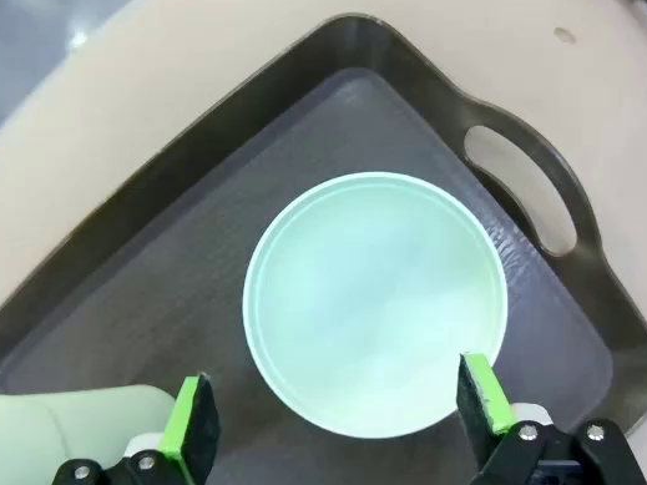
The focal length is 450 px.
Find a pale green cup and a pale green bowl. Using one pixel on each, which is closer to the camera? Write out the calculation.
Pale green cup: pixel (43, 443), depth ≈ 12.6 cm
Pale green bowl: pixel (373, 302), depth ≈ 22.5 cm
Comparison: 12.6 < 22.5
Answer: pale green cup
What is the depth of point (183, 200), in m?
0.27
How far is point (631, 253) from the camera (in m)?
0.22
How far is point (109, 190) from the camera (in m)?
0.29
